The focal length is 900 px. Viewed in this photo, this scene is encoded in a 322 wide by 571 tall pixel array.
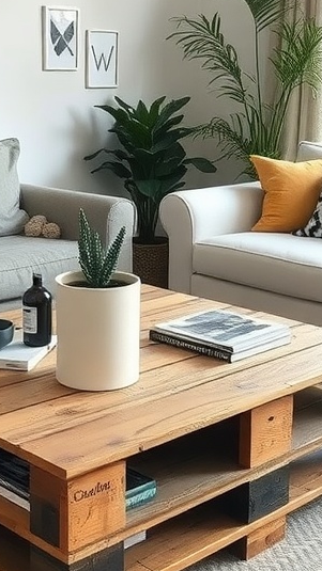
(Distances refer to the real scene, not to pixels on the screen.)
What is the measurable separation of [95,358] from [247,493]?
46 cm

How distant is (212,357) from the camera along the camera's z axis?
7.66 feet

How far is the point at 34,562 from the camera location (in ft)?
5.87

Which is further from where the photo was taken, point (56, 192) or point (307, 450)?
point (56, 192)

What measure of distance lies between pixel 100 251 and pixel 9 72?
95.7 inches

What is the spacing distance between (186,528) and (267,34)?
3360 millimetres

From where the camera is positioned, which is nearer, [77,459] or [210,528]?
[77,459]

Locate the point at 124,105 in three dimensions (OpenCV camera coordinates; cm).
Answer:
(-19, -94, 463)

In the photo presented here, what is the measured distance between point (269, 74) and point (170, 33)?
0.65m

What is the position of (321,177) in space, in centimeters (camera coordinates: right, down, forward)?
(71, -48, 399)

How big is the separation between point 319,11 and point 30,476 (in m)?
3.31

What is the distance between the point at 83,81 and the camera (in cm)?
459

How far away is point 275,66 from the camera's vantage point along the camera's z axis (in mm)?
4566

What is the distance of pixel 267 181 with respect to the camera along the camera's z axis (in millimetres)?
4043

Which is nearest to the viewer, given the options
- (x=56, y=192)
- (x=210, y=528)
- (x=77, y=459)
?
(x=77, y=459)

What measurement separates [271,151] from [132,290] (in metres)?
2.70

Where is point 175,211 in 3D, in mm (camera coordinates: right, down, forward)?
(65, -321, 3895)

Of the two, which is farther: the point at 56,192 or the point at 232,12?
the point at 232,12

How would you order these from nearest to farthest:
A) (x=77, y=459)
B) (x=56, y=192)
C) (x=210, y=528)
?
1. (x=77, y=459)
2. (x=210, y=528)
3. (x=56, y=192)

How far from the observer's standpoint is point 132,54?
15.8 ft

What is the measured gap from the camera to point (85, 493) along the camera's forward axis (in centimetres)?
171

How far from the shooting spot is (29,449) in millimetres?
1733

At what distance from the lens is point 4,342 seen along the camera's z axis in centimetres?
224
